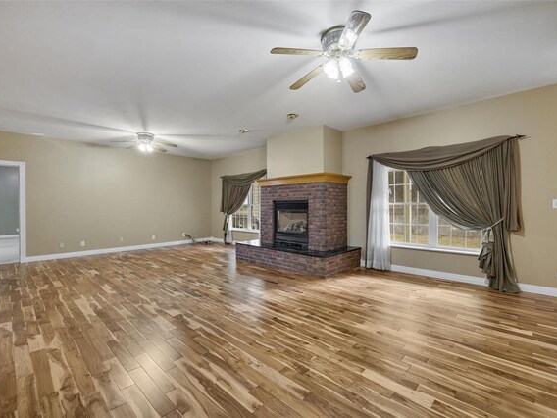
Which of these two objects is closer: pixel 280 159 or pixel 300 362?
pixel 300 362

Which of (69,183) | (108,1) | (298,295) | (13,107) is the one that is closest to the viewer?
(108,1)

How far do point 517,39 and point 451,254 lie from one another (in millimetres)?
3025

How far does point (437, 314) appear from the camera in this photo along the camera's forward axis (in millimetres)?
2932

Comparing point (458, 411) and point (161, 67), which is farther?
point (161, 67)

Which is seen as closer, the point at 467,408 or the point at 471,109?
the point at 467,408

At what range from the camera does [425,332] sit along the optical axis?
2541mm

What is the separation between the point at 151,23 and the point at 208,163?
693 centimetres

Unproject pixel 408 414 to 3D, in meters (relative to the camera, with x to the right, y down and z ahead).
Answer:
(0.78, 1.23, 1.55)

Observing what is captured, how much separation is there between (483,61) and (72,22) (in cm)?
408

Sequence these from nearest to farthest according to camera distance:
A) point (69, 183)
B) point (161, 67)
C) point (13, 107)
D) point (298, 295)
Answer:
1. point (161, 67)
2. point (298, 295)
3. point (13, 107)
4. point (69, 183)

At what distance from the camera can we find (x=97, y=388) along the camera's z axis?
73.2 inches

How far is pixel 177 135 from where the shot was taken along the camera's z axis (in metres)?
6.04

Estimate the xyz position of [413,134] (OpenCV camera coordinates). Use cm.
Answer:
(241, -132, 459)

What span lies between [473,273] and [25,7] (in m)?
6.01

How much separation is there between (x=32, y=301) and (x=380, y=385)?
171 inches

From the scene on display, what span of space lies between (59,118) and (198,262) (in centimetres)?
365

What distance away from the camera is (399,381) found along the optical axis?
185 centimetres

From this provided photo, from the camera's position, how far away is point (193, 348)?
233 cm

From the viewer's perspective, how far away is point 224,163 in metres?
8.65

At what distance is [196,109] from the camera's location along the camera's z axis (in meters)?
4.37

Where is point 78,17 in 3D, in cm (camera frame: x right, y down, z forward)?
(-166, -160, 225)

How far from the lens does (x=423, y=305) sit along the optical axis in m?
3.19
